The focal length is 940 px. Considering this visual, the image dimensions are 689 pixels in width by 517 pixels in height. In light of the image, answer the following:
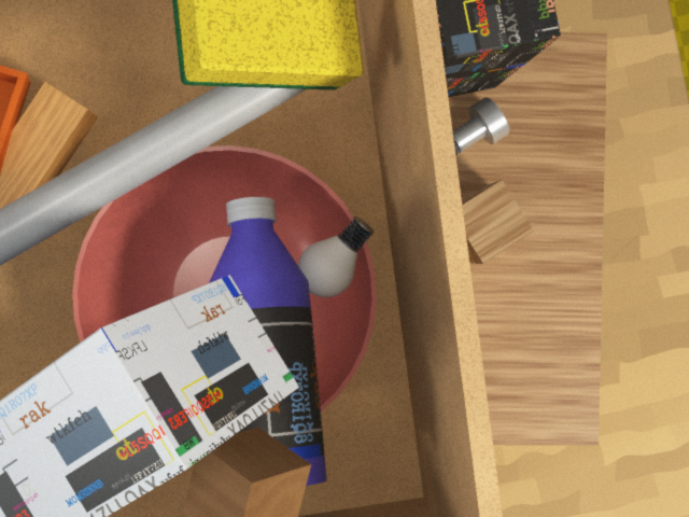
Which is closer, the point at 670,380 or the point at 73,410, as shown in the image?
the point at 73,410

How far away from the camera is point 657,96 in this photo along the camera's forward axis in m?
0.671

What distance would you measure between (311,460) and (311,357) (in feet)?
0.199

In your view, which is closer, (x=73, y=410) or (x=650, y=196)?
(x=73, y=410)

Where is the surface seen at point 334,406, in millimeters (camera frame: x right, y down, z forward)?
(-7, 103, 653)

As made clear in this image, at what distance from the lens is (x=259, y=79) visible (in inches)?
18.28

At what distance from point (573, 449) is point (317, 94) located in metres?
0.311

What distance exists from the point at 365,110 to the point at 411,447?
238mm

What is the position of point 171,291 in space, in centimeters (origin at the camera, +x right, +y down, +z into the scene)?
(-11.8, 2.2, 64.1)

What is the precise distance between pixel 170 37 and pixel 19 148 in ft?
0.417

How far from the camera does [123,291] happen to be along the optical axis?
2.053 feet

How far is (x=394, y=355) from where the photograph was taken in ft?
2.152

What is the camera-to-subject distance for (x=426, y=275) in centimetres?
50.6

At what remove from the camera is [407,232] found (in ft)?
1.838

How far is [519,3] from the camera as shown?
0.502 meters

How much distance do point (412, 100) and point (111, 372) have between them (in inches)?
8.15

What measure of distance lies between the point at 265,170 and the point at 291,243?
0.058 meters

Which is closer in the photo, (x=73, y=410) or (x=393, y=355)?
(x=73, y=410)

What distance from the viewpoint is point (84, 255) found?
23.21 inches

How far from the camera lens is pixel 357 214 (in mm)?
654

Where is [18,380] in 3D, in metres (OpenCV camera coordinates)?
(-0.221, 0.083, 0.639)
